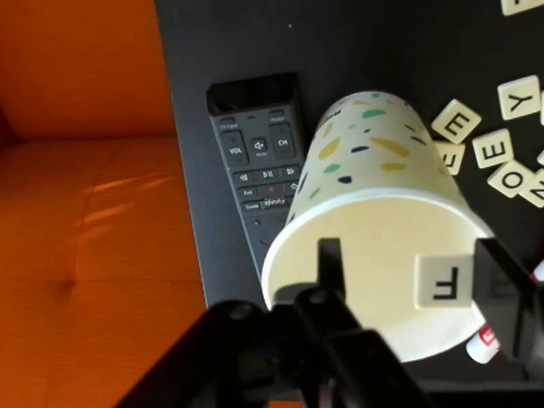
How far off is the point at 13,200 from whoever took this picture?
Maybe 0.748 metres.
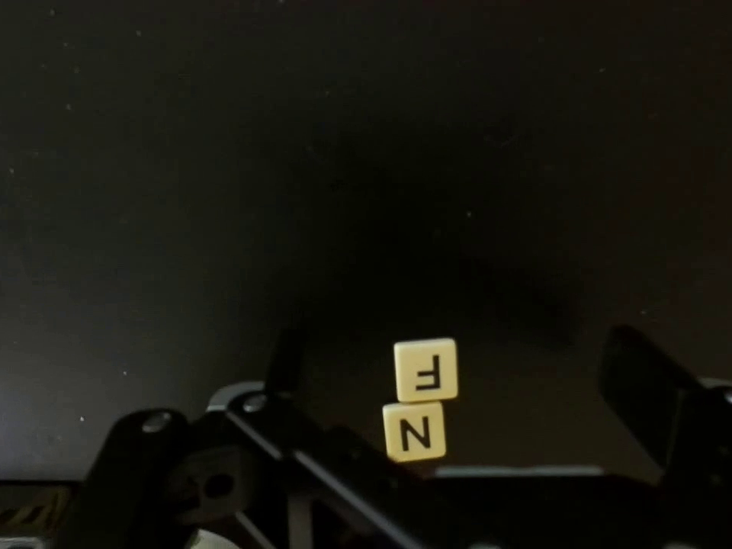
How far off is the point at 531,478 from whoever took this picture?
Maybe 0.095 metres.
